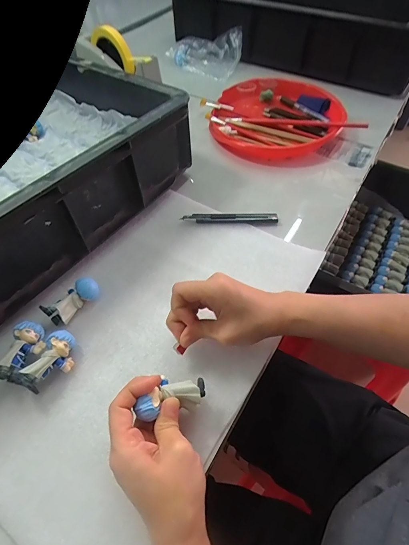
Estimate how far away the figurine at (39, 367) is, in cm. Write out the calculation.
Edge pixels: (73, 335), (25, 387)
Actual size ≈ 7.0 cm
Size in the image = √((73 - 25)² + (387 - 335)²) = 71 px
Focal length ≈ 320 px
Distance from the camera = focal length × actual size / size in the image = 320 × 7.0 / 71 = 31.5 cm
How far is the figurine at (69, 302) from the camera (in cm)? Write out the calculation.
Edge pixels: (49, 318), (98, 284)
Actual size ≈ 6.8 cm
Size in the image = √((98 - 49)² + (318 - 284)²) = 60 px
Distance from the camera = focal length × actual size / size in the image = 320 × 6.8 / 60 = 36.3 cm
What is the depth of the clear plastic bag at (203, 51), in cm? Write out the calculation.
Edge pixels: (165, 54), (242, 38)
Actual size ≈ 18.6 cm
Size in the image = √((242 - 165)² + (54 - 38)²) = 79 px
Distance from the camera = focal length × actual size / size in the image = 320 × 18.6 / 79 = 75.3 cm
